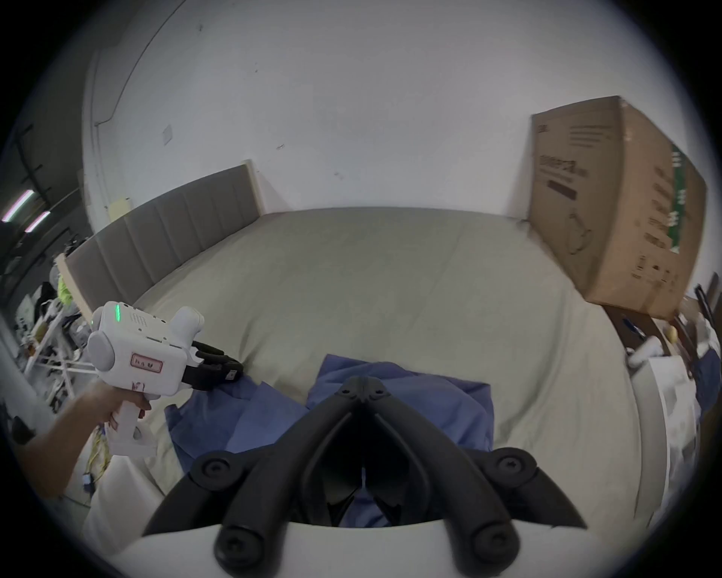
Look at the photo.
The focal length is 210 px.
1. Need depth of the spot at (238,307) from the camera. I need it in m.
It's roughly 0.448 m from the lens.
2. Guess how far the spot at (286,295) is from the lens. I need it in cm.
It's roughly 46.8 cm from the lens.
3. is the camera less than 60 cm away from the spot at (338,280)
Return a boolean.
True
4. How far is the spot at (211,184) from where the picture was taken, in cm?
The spot at (211,184) sits about 85.7 cm away.
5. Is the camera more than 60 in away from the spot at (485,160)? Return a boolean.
False
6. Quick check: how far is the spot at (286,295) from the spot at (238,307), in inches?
Looks like 4.8 in.
